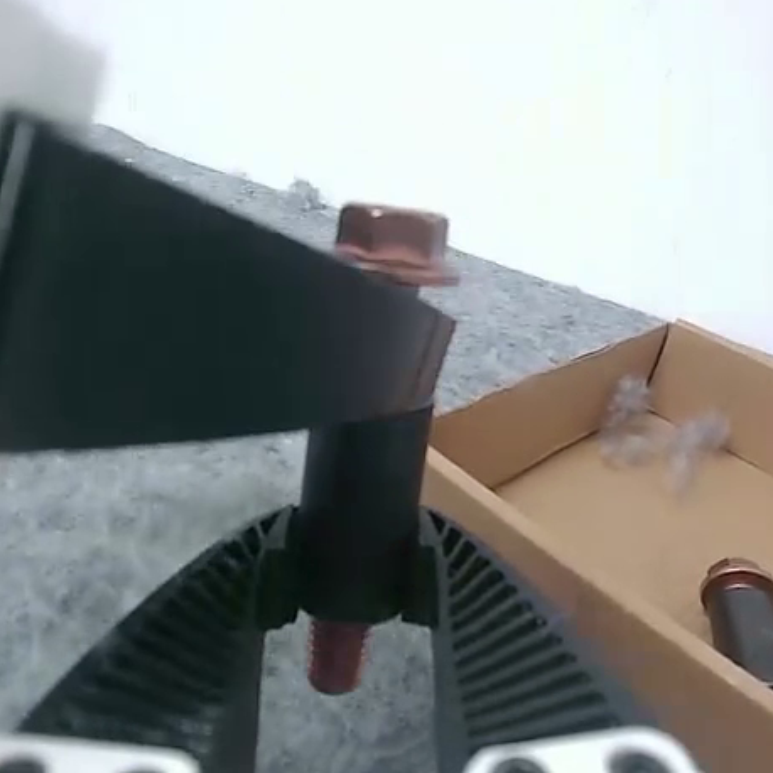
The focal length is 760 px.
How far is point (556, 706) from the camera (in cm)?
8.6
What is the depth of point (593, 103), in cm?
41.2
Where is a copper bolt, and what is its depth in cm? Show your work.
Position in the image: (397, 242)
Endpoints: (336, 239), (445, 251)
Size in the image = √((445 − 336)² + (251 − 239)²) = 110 px
Physical size ≈ 1.6 cm
Distance from the camera = focal length × physical size ÷ size in the image = 760 × 1.6 ÷ 110 = 11.1 cm
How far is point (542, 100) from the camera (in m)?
0.425
